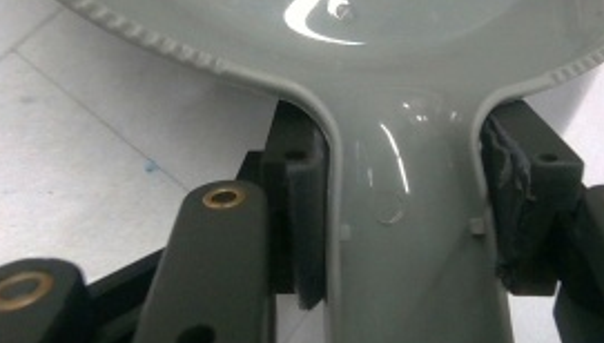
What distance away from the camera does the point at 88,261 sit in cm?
11.3

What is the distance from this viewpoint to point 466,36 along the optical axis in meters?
0.114

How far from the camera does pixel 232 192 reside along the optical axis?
79 mm

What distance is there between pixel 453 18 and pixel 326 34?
1.28 inches

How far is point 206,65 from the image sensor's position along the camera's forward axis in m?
0.085

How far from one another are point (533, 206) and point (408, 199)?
0.073ft

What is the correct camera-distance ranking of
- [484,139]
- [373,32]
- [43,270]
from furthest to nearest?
[373,32], [484,139], [43,270]

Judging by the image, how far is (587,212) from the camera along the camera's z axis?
0.069 metres

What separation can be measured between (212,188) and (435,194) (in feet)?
0.130

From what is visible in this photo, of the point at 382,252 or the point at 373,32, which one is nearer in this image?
the point at 382,252

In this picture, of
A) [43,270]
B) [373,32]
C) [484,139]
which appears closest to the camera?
[43,270]

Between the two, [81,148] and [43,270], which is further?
[81,148]

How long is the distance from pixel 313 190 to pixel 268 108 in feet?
0.166

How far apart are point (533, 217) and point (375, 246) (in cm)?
2.7

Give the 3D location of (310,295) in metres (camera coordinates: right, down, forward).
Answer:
(0.002, 0.022, 0.086)

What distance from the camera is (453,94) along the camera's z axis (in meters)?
0.098

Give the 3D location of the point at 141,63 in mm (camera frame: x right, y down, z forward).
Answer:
(-39, -27, 126)

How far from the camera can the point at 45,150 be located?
11.9 cm

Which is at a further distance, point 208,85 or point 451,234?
point 208,85

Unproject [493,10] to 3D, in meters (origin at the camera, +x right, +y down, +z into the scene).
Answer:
(0.048, -0.041, 0.116)

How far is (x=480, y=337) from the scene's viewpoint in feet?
0.255

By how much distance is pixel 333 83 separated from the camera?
101 mm

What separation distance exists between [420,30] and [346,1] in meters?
0.019
